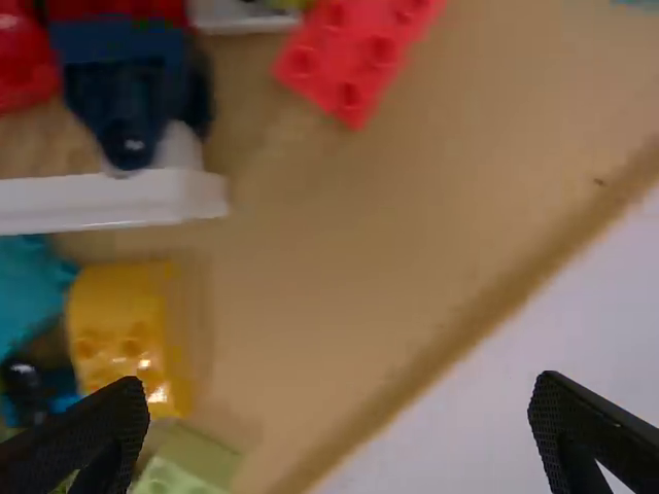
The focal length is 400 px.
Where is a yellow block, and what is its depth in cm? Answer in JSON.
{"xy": [117, 325], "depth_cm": 13.7}
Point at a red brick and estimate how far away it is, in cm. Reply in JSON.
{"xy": [351, 51], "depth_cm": 12.1}
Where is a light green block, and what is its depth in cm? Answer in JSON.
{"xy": [189, 463], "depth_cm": 15.8}
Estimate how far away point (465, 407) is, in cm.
16.5
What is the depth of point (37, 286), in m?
0.14
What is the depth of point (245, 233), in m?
0.15
